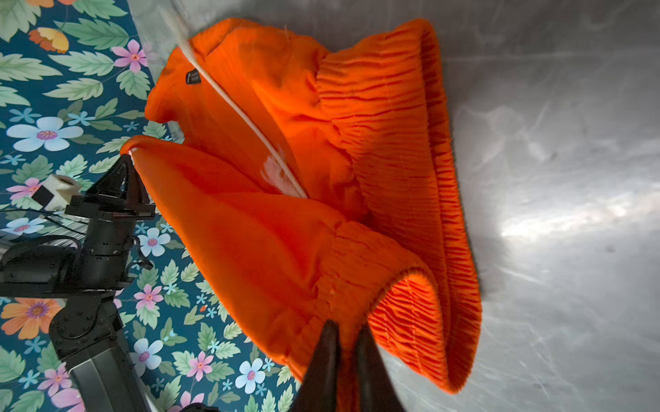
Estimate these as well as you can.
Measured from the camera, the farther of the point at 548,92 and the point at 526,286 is the point at 526,286.
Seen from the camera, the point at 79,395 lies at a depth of 32.6 cm.
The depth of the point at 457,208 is 11.8 cm.
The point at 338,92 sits 11.0 cm from the camera.
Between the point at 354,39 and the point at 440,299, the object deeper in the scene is the point at 440,299.
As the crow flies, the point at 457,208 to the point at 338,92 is 8.0 cm.
